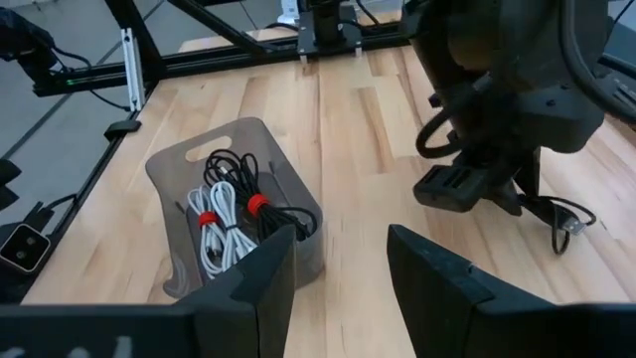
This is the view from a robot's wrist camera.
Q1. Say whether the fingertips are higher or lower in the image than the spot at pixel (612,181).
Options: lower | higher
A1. lower

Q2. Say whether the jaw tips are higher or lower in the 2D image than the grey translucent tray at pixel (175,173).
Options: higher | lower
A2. lower

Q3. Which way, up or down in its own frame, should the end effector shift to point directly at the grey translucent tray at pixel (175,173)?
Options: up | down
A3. down

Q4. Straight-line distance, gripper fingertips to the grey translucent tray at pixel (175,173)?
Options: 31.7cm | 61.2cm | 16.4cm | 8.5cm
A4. 31.7cm

